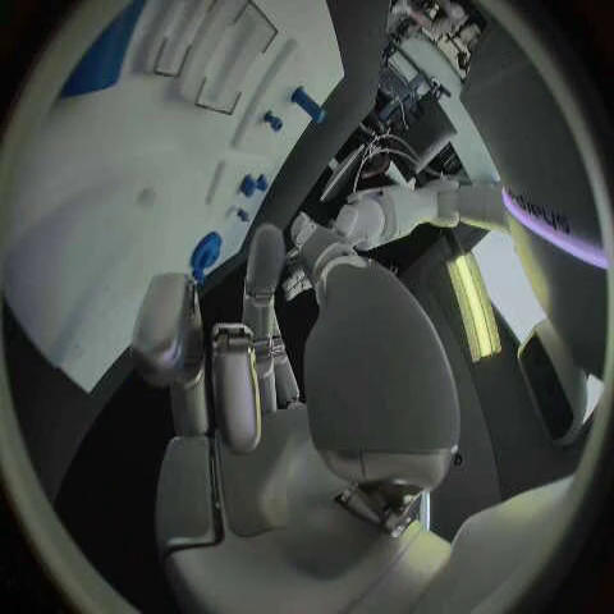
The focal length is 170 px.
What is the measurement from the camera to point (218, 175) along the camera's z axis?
164 mm

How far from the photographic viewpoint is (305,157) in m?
0.352

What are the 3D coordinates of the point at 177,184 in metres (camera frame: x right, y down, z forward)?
(-0.118, -0.092, 0.120)

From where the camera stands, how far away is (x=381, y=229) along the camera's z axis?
0.321 m

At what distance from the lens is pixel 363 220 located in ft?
0.990

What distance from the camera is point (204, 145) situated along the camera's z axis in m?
0.116

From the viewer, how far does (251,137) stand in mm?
157

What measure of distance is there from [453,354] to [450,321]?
30.5 cm

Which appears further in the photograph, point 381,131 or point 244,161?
point 381,131

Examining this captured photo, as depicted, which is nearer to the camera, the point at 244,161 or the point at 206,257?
the point at 244,161

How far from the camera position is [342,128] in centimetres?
38.3

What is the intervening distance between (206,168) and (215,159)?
12 mm

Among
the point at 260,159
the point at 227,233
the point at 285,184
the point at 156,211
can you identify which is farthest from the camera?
the point at 285,184

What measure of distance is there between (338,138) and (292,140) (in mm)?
293

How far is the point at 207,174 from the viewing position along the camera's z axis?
5.83 inches

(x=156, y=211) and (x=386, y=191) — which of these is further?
(x=386, y=191)

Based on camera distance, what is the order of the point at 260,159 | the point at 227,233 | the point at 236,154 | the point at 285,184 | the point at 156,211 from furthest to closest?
the point at 285,184, the point at 227,233, the point at 260,159, the point at 236,154, the point at 156,211

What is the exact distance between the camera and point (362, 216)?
0.985ft

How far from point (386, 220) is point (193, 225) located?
35.4cm

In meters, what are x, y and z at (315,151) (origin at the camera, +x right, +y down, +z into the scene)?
(0.031, -0.318, 0.372)

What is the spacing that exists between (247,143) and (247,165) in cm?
3.6

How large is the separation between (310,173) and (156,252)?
0.471 m

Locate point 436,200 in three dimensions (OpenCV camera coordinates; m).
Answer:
(0.372, -0.238, 0.359)
